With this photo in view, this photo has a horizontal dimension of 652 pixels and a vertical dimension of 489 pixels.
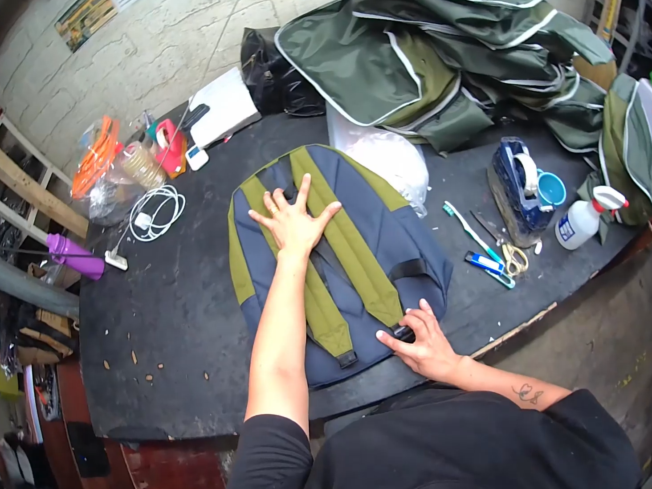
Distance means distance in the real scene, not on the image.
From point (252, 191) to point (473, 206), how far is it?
0.463 m

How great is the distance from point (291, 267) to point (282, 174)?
0.689ft

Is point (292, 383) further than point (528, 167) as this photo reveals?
No

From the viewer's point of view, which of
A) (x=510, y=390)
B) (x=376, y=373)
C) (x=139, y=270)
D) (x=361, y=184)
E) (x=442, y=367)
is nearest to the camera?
(x=510, y=390)

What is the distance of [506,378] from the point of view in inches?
12.71

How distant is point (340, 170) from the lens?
0.522 m

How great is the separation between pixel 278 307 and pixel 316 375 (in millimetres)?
145

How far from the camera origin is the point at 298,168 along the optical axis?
53.0cm

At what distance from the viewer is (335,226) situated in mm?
498

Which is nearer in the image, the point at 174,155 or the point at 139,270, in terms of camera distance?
the point at 139,270

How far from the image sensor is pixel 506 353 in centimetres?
111.0

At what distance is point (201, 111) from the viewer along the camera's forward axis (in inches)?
29.23

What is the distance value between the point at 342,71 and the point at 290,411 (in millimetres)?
698

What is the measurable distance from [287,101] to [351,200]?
0.431m

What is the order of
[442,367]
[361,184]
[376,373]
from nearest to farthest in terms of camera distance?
[442,367] → [376,373] → [361,184]

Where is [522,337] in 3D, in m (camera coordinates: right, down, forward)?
(0.980, 0.472, 1.060)

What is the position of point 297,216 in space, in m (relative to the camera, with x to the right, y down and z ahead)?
(-0.051, -0.051, 0.490)

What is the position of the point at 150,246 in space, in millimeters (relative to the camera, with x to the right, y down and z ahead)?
(-504, 6, 671)

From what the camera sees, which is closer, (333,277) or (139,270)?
(333,277)

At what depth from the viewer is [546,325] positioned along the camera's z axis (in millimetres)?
1018

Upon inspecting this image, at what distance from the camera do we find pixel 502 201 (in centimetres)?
48.5

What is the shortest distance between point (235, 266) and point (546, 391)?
57.6 cm

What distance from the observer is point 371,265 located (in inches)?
18.05
